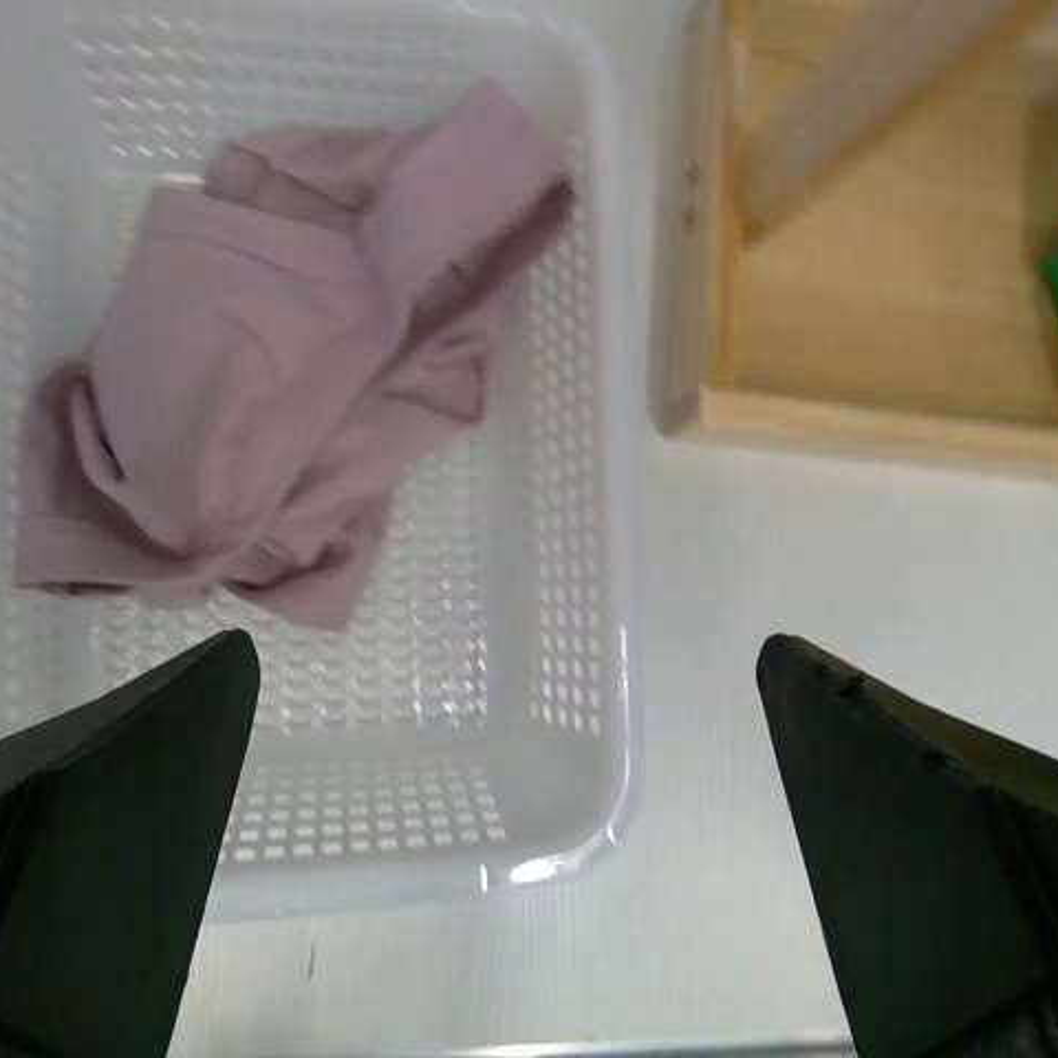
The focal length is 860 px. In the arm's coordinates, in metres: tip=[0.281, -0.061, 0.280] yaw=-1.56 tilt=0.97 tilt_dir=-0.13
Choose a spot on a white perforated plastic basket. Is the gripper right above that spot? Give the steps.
White perforated plastic basket: pixel (580, 827)
Going straight down, the gripper lands at: (403, 627)
Gap right in the image ≈ 0.061 m
Gap up in the image ≈ -0.073 m
Image right, in the arm's axes = (cos(yaw), sin(yaw)) = (cos(-1.56), sin(-1.56)) = (0.011, -1.000)
Image up, in the arm's axes = (-sin(yaw), cos(yaw)) = (1.000, 0.011)
Move = gap right * image right + gap up * image up = 0.061 * (0.011, -1.000) + (-0.073) * (1.000, 0.011) = (-0.072, -0.062) m
Target = tip + move = (0.281, -0.061) + (-0.072, -0.062) = (0.209, -0.123) m
Length of the move = sqrt((-0.072)^2 + (-0.062)^2) = 0.095 m
Lined up (within 0.02 m)? 0.095 >= 0.02, so no
